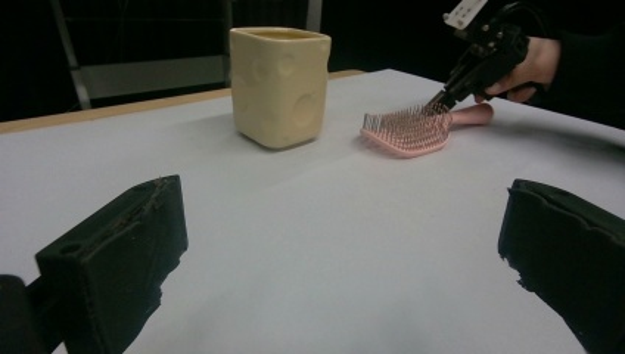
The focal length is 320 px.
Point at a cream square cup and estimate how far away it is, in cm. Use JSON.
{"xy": [279, 55], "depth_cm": 28.3}
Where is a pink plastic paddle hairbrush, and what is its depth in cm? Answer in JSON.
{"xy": [409, 130], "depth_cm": 37.5}
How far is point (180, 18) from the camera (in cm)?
169.5
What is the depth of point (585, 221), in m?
0.067
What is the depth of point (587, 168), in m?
0.364
